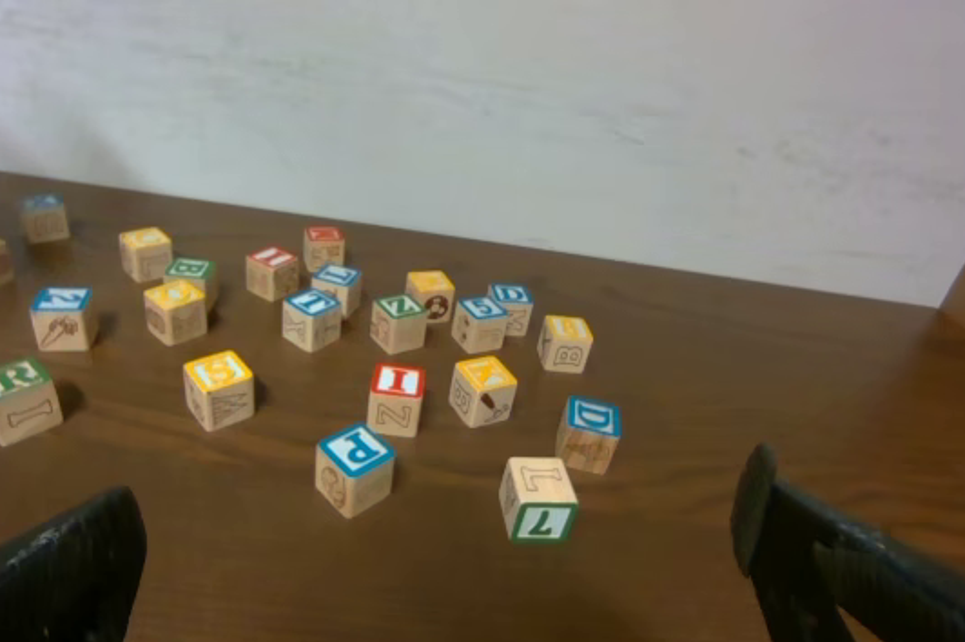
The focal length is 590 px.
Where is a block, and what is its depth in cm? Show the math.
Location: (354, 454)
Opposite edges: (324, 438), (383, 497)
Span in pixels = √((383 − 324)² + (497 − 438)²) = 83 px
Physical span ≈ 4.3 cm
Distance = focal length × physical span ÷ span in pixels = 590 × 4.3 ÷ 83 = 30.6 cm
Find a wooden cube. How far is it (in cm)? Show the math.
Location: (536, 496)
Opposite edges: (538, 457), (538, 543)
Span in pixels = 543 − 457 = 86 px
Physical span ≈ 4.2 cm
Distance = focal length × physical span ÷ span in pixels = 590 × 4.2 ÷ 86 = 28.8 cm
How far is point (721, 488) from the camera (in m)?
0.353
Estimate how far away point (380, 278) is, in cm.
52.1
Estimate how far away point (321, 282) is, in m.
0.437
